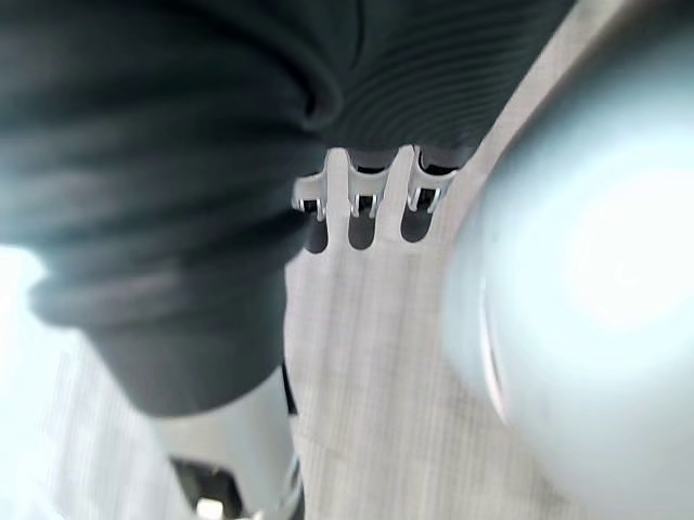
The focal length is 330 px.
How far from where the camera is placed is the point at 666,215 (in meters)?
0.075

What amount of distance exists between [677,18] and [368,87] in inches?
3.02

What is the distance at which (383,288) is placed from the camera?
625 mm

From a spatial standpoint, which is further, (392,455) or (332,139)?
(392,455)

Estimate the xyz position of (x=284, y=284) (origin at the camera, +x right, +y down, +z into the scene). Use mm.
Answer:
(-12, 2, 73)

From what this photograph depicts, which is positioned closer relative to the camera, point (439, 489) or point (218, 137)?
point (218, 137)

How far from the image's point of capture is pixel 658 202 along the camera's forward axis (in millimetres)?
76

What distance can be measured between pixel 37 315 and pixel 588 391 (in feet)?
0.329

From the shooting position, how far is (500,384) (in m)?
0.088

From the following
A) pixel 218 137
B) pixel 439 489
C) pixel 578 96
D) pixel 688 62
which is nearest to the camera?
pixel 218 137

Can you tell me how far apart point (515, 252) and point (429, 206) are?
56 mm

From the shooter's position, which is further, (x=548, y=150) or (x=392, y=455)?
(x=392, y=455)

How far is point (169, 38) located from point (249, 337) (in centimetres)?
5.0

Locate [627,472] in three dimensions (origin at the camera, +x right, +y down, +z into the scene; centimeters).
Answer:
(5.6, 3.8, 6.3)

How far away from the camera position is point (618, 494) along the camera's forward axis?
0.216 ft

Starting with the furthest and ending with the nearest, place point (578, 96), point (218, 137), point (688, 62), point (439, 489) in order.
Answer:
point (439, 489) > point (578, 96) > point (688, 62) > point (218, 137)

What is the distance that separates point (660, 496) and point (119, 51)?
4.40 inches

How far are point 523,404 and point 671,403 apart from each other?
32 mm

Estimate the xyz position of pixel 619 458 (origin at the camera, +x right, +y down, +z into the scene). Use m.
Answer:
(0.055, 0.036, 0.063)

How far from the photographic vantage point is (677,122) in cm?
7.1

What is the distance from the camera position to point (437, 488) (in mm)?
552

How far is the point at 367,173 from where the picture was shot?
0.434 feet

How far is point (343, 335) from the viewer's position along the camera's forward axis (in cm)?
64.6
